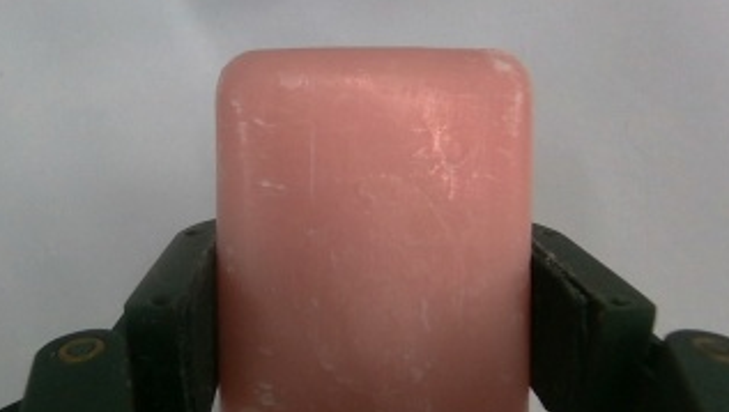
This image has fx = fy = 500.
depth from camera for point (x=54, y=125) 14.1 centimetres
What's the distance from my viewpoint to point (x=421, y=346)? 7.5 centimetres
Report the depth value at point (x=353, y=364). 7.4 centimetres
